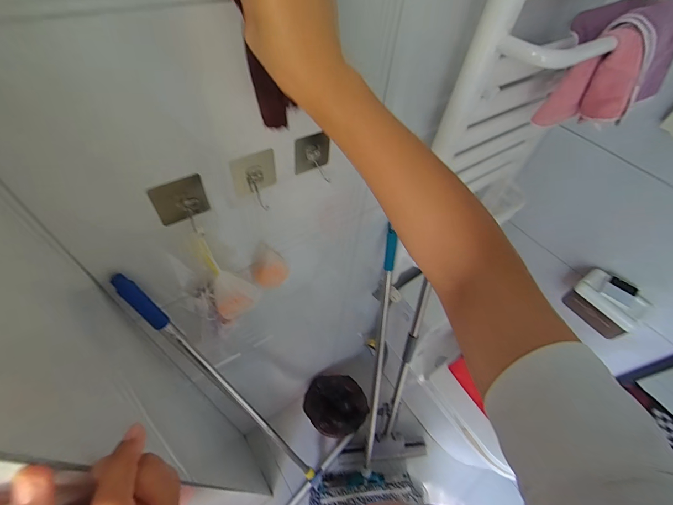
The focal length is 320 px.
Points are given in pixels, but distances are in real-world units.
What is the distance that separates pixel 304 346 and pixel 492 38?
4.612 feet

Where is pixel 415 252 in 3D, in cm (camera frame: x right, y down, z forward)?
(8.1, 0.0, 32.5)

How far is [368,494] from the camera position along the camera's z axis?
4.326 ft

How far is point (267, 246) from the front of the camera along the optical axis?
0.574m

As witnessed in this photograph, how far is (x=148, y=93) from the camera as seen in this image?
0.353 meters

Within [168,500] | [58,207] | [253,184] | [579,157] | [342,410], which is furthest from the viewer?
[342,410]

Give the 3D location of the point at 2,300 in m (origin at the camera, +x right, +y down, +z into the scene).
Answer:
(-0.528, 0.076, 0.502)

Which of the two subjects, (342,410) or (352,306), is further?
(352,306)

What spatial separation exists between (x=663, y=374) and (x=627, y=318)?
1.035m

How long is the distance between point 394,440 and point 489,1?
4.809 ft

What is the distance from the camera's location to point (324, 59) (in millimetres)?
264

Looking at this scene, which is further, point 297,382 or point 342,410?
point 297,382

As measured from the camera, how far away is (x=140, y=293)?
0.453m

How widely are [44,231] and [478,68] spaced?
0.618 meters

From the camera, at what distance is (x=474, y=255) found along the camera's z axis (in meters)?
0.288

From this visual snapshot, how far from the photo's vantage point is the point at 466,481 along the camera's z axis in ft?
4.550

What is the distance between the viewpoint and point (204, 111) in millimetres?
386

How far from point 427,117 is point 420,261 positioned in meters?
0.406

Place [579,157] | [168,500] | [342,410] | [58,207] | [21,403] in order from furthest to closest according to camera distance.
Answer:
[342,410] → [579,157] → [21,403] → [58,207] → [168,500]

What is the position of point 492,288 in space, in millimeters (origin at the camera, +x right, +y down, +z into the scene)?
(135, 31, 276)

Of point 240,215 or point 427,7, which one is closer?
point 240,215

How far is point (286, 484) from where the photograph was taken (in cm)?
138.1

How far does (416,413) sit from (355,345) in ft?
1.417
